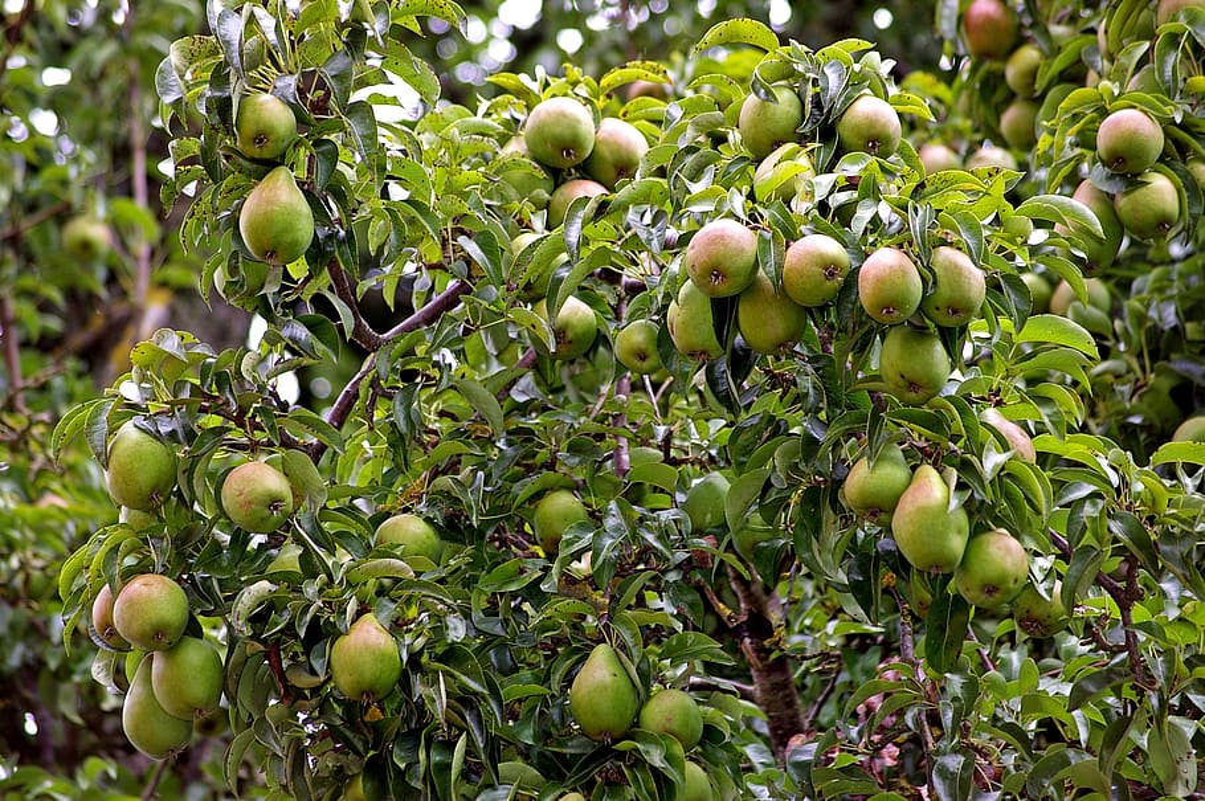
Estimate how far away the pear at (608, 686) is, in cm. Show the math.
Edges: (603, 643), (603, 740)
True span: about 8.5 cm
Apparent span = 740 - 643 = 97 px
Focal length: about 4370 px
Depth = focal length * true span / apparent span = 4370 * 8.5 / 97 = 382.9 cm
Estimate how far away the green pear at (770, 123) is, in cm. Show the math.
Edges: (788, 87), (755, 159)
True span: about 7.1 cm
Apparent span = sqrt((788 - 755)^2 + (159 - 87)^2) = 79 px
Depth = focal length * true span / apparent span = 4370 * 7.1 / 79 = 392.7 cm
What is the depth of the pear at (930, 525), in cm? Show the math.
Edges: (930, 465), (930, 571)
True span: about 9.0 cm
Apparent span = 571 - 465 = 106 px
Depth = focal length * true span / apparent span = 4370 * 9.0 / 106 = 371.0 cm
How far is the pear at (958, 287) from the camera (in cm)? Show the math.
Edges: (951, 247), (951, 327)
True span: about 6.8 cm
Apparent span = 327 - 247 = 80 px
Depth = focal length * true span / apparent span = 4370 * 6.8 / 80 = 371.4 cm
